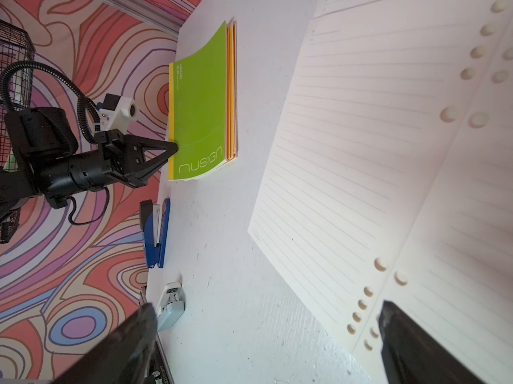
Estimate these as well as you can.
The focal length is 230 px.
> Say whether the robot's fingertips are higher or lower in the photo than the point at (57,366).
Higher
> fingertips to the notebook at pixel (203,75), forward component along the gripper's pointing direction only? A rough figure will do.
39 centimeters
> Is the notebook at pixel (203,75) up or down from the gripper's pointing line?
Up
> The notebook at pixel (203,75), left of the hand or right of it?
Left
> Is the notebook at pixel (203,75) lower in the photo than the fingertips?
No
